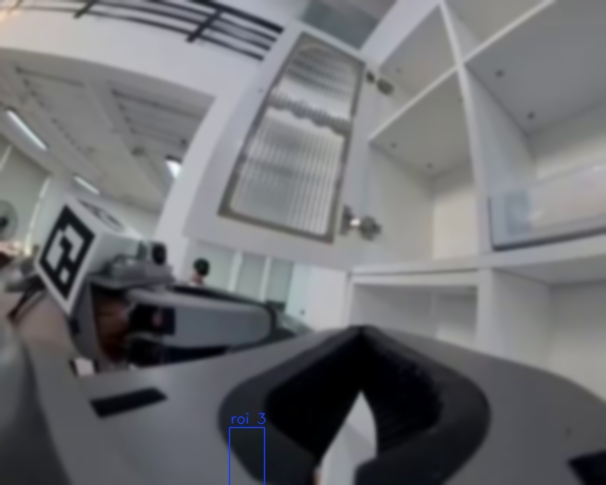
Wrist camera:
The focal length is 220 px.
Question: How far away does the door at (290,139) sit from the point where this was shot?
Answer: 43.0 cm

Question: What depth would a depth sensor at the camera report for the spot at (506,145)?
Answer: 21.5 cm

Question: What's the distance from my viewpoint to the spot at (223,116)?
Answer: 145.3 cm

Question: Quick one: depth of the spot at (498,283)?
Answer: 16.0 cm

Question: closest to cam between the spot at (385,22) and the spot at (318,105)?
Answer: the spot at (318,105)

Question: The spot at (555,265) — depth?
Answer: 11.4 cm

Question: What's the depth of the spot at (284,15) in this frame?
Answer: 187.6 cm

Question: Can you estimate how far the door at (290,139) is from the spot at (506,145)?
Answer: 39.2 cm

